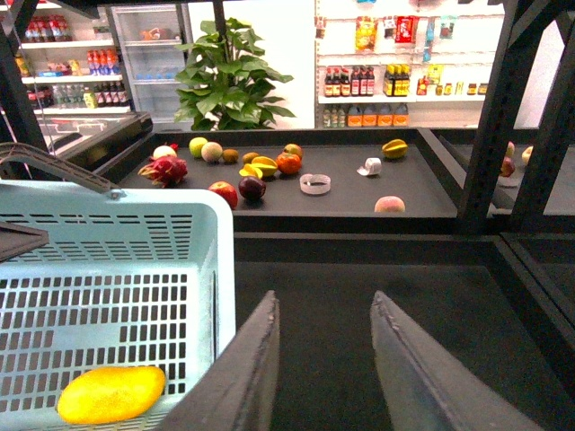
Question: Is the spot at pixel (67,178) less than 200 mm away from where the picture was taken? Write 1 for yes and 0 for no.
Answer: 0

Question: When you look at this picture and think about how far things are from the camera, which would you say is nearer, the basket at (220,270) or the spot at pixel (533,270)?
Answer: the basket at (220,270)

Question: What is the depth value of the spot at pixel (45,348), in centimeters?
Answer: roughly 47.9 cm

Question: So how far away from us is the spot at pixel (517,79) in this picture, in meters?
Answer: roughly 0.628 m

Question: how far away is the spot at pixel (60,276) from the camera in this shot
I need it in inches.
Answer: roughly 20.3 in

